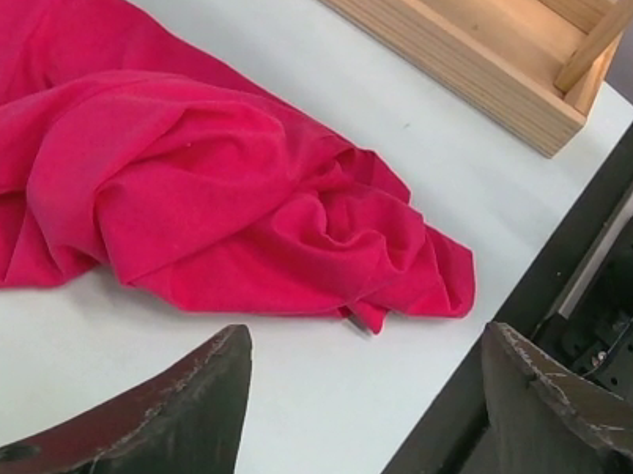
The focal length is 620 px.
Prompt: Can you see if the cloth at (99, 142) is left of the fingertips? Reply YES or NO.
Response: YES.

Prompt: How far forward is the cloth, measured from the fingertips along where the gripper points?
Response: The cloth is 20.3 cm ahead.

